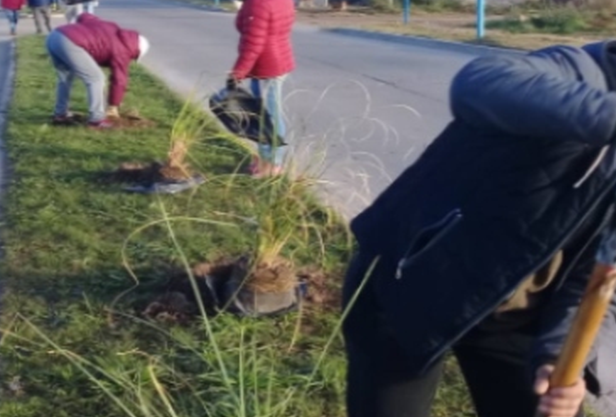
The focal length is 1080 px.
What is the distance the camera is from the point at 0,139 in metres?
9.82

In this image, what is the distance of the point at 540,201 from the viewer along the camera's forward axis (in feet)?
7.30

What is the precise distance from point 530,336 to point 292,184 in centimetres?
240

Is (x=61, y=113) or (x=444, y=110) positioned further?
(x=444, y=110)

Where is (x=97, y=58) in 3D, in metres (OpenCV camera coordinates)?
(-1.89, -1.34, 9.57)

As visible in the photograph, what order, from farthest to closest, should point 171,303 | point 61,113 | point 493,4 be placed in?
point 493,4
point 61,113
point 171,303

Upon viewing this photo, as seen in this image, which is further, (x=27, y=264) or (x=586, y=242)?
(x=27, y=264)

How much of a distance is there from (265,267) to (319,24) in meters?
28.3

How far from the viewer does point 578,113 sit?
80.9 inches

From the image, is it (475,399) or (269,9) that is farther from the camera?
(269,9)

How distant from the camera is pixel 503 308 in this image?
2513 millimetres

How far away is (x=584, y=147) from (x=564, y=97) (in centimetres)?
15

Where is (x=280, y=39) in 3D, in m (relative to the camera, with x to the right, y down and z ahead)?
(-0.20, -1.27, 8.07)

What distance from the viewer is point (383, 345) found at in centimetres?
251

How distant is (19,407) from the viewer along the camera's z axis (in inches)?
154

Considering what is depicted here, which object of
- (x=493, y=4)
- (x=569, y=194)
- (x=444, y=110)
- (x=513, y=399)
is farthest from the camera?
(x=493, y=4)

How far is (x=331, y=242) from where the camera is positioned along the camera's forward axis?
19.3 feet

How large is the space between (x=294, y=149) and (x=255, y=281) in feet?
5.54

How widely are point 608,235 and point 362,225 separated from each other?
611mm

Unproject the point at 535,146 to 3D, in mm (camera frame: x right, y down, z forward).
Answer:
(463, -128, 2216)

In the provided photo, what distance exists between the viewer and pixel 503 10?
36.6 metres

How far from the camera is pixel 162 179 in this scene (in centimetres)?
728

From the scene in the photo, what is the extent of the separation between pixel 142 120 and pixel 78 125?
632 millimetres
